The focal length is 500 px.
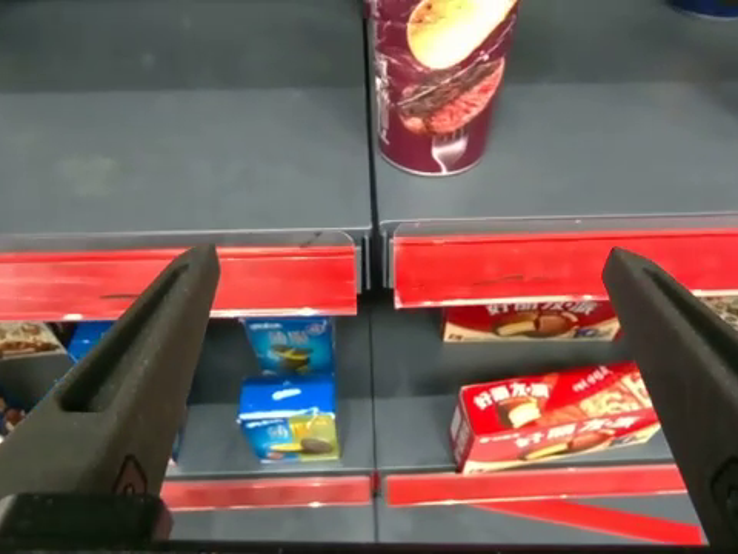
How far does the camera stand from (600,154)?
1.008ft

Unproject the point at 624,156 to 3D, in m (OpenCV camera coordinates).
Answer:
(0.157, -0.074, 0.305)

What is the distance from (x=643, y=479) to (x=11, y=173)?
2.283 feet

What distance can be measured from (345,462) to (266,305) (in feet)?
1.24

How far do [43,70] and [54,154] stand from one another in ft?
0.35

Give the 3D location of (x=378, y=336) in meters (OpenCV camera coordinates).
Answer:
(0.014, 0.083, 0.701)

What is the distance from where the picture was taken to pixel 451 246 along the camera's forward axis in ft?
0.88

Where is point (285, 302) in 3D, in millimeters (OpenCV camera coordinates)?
(-47, 14, 283)

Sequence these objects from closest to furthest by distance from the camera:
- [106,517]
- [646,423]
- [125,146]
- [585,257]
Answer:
[106,517] < [585,257] < [125,146] < [646,423]

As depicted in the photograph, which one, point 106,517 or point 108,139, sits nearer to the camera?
point 106,517

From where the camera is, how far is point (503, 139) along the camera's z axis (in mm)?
319

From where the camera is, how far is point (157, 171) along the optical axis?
0.32m

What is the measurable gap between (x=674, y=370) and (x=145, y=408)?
9.6 centimetres

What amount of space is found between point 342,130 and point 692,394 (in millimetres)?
290

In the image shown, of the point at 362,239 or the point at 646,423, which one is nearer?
the point at 362,239

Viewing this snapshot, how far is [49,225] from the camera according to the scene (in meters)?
0.28

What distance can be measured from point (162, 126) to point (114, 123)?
0.03 metres

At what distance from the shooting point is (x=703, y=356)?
0.289ft

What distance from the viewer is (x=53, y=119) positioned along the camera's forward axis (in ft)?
1.13

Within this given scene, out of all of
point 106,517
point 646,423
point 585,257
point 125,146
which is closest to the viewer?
point 106,517

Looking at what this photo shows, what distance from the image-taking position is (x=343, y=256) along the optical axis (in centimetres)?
27.3

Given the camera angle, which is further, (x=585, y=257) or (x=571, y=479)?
(x=571, y=479)

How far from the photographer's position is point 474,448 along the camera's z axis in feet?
1.73
